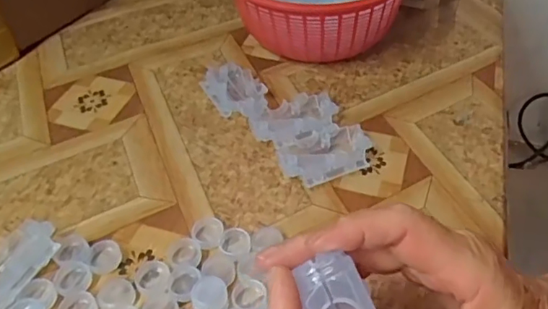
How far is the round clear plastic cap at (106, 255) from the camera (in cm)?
33.7
